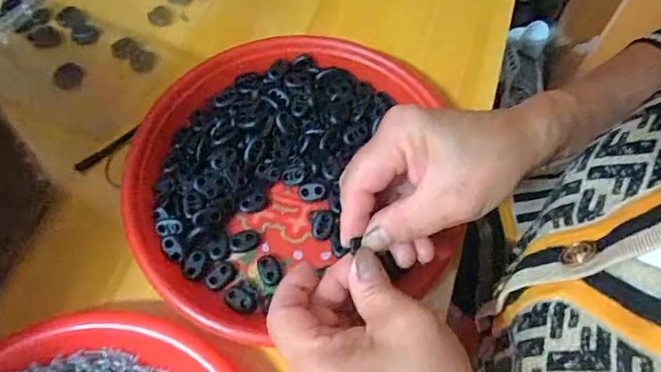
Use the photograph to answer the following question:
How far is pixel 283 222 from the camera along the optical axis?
351 millimetres

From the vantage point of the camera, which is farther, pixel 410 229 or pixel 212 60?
pixel 212 60

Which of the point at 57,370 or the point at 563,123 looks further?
the point at 57,370

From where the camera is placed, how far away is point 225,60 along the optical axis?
0.390 metres

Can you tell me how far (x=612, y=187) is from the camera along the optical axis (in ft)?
0.730

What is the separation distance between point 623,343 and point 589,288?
27 mm

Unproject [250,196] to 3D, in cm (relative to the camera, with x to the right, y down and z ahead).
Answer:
(-5.9, 0.8, 35.4)

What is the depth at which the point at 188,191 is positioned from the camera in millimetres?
349

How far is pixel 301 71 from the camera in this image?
39.6 cm

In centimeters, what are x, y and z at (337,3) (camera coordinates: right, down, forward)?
(0.7, -17.7, 47.1)

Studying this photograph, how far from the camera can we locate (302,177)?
1.169 feet

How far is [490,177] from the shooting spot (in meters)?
0.239

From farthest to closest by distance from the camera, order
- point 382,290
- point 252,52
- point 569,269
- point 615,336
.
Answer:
1. point 252,52
2. point 382,290
3. point 569,269
4. point 615,336

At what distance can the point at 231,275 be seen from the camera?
1.077 feet

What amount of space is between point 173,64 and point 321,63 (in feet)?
0.420

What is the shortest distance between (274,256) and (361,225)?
0.315ft

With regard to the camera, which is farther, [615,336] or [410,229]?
[410,229]

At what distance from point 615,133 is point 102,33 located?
0.402 meters

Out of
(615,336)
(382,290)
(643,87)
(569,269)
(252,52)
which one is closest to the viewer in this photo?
(615,336)

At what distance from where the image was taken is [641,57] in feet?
1.042

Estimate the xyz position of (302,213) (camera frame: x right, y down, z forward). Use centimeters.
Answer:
(-2.0, 2.0, 35.4)

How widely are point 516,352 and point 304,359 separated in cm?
10.3

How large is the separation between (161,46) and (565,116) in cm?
33.1
